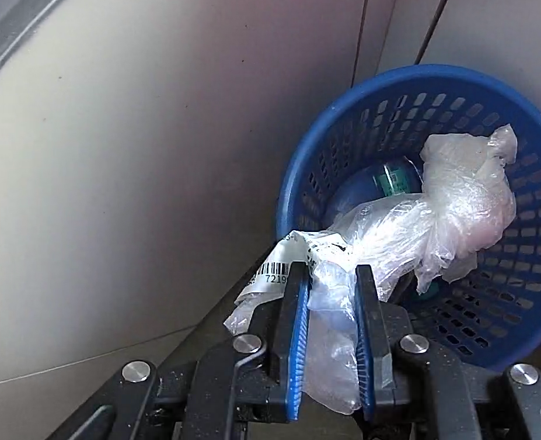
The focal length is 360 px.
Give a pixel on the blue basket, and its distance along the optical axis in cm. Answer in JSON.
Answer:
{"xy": [327, 142], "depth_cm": 26.8}

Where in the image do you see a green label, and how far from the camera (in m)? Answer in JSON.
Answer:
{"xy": [391, 180], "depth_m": 0.427}

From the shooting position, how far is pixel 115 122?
0.494ft

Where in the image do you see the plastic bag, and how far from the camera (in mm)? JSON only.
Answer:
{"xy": [432, 212], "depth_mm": 126}

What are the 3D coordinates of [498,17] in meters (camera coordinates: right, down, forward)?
(0.170, -0.154, 0.202)

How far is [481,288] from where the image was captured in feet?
1.125

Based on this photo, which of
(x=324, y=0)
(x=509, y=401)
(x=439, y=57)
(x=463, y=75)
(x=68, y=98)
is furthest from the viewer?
(x=439, y=57)

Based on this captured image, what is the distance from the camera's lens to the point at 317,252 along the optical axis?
118 mm

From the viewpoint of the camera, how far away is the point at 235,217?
1.338 feet

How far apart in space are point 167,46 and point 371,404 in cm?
15.0

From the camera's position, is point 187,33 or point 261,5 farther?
point 261,5

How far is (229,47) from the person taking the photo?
0.174 metres

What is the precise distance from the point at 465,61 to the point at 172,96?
264 millimetres

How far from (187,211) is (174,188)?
4.7cm

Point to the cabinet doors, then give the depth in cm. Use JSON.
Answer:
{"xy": [94, 107], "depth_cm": 13.3}

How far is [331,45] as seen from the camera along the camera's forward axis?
26.3cm

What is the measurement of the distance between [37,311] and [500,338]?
1.171ft

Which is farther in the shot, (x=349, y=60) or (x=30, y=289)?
(x=349, y=60)

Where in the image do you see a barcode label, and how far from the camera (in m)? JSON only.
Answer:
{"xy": [272, 277], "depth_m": 0.126}

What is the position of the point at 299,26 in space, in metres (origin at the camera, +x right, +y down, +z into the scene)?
(0.015, -0.123, 0.206)

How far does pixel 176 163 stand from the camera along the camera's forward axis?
0.728 feet

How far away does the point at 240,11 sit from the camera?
0.513 feet
